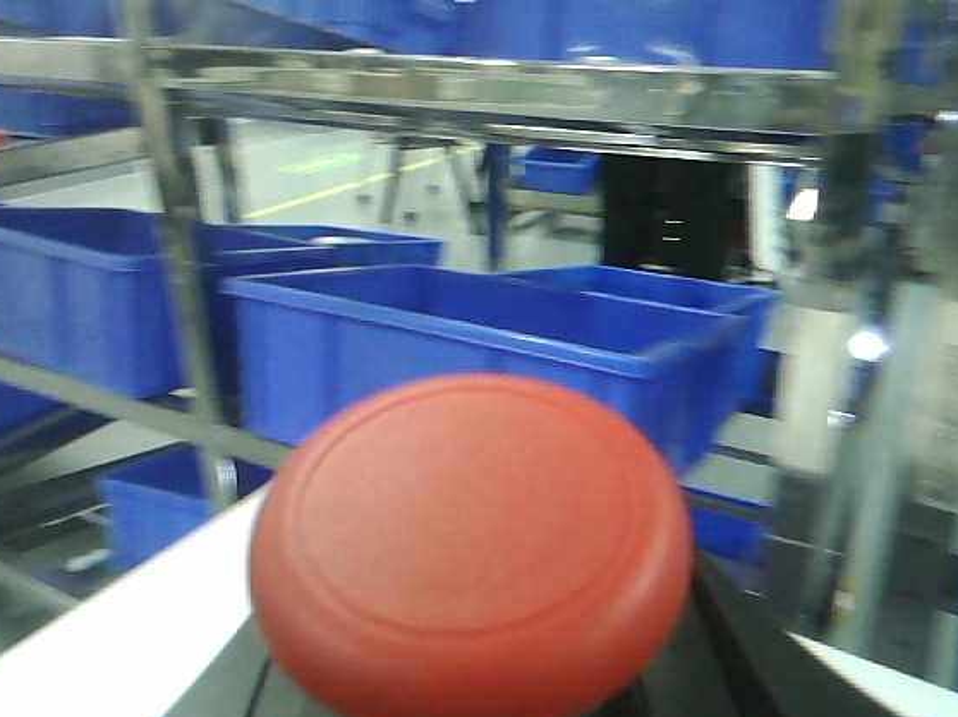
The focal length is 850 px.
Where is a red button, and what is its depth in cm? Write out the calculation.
Position in the image: (472, 549)
Opposite edges: (251, 555), (691, 555)
Apparent size = 691 − 251 = 440 px
Real size ≈ 4.1 cm
Distance from the camera = focal length × real size ÷ apparent size = 850 × 4.1 ÷ 440 = 7.9 cm
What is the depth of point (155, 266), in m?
0.95
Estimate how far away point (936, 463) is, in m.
0.62
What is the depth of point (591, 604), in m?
0.07
